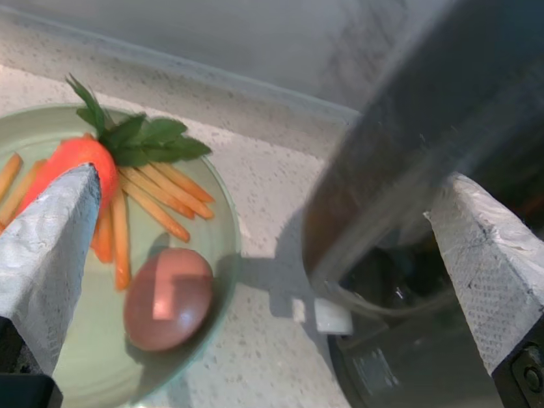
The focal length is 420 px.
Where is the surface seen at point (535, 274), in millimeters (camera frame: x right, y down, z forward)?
(51, 14, 88)

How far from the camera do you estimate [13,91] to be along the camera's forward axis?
0.31 meters

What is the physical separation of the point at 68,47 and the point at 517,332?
1.066ft

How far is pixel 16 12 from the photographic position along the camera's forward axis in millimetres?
287

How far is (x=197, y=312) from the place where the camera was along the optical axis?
0.22m

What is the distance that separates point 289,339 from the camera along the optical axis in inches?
10.35

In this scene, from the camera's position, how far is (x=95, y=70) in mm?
311

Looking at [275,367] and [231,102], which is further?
[231,102]

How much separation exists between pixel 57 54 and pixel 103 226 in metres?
0.15

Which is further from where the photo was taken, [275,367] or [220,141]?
[220,141]

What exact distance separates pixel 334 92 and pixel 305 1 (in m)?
0.07

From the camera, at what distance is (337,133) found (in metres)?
0.32

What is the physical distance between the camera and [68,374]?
0.22m

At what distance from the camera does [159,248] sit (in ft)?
0.89

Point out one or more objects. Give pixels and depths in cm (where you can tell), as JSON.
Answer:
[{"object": "kettle", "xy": [490, 88]}, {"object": "green plate", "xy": [99, 336], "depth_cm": 23.4}]

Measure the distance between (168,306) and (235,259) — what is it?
5.6 cm

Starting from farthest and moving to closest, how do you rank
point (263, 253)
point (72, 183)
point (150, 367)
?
point (263, 253)
point (150, 367)
point (72, 183)

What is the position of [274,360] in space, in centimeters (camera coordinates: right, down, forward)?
(0.1, 9.3, 25.3)
